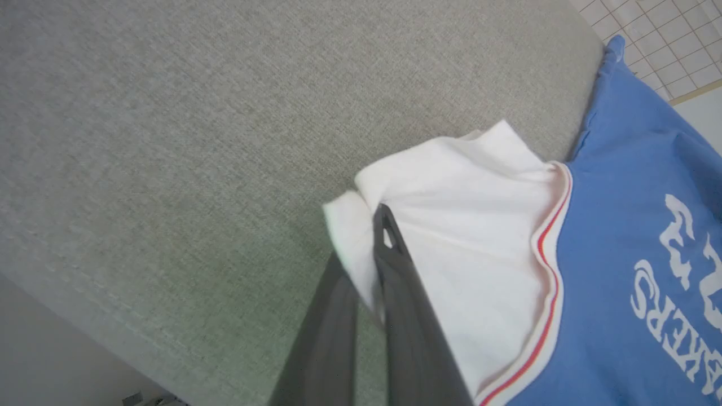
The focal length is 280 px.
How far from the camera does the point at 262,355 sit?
106 millimetres

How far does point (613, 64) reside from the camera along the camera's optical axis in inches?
9.55

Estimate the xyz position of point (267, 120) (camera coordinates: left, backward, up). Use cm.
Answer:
(4.1, -12.1, 3.2)

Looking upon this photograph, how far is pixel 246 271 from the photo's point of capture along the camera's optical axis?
0.356ft

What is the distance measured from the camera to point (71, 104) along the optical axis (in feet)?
0.325

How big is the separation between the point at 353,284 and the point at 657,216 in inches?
10.76

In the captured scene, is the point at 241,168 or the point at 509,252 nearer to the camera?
the point at 241,168

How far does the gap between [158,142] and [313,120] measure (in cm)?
6.3

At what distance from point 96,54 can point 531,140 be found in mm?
227

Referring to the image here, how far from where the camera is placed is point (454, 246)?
0.130 m

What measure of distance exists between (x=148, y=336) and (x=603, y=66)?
1.232 ft

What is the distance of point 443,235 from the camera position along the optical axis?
0.128m

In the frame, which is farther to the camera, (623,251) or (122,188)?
(623,251)

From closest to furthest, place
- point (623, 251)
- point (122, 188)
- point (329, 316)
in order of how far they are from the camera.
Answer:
point (329, 316) < point (122, 188) < point (623, 251)

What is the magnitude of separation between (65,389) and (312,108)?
14.4cm

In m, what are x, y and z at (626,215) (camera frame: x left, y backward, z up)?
(-0.194, -0.191, -0.017)

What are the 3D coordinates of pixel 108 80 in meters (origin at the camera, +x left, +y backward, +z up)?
(0.099, -0.105, 0.044)

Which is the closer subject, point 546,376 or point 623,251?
point 546,376

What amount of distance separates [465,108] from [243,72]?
0.120m

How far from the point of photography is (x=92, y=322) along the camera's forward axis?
3.53 inches

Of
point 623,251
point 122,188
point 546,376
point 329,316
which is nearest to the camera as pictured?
point 329,316

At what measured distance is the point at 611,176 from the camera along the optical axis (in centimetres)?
19.5

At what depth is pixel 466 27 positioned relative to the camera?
178mm
